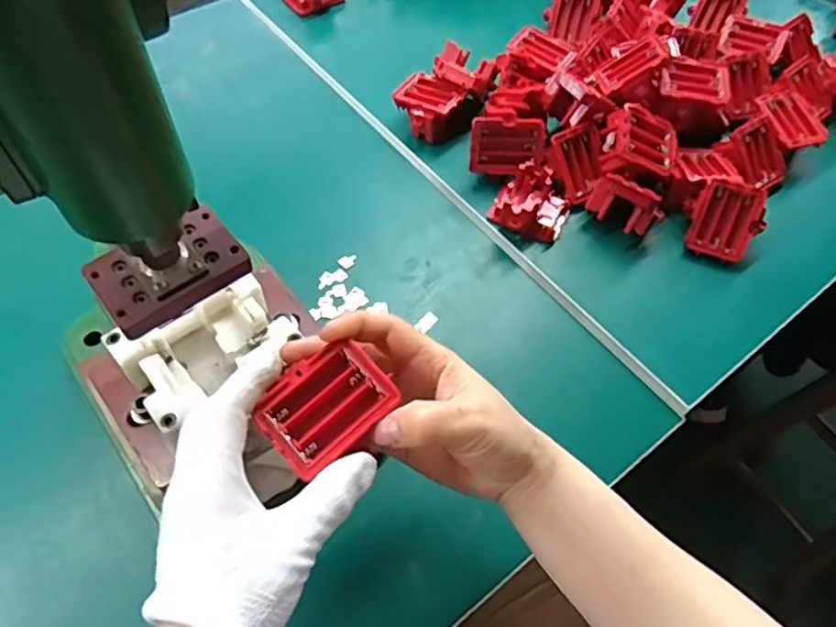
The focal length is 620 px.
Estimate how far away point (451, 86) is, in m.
0.59
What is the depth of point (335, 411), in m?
0.31
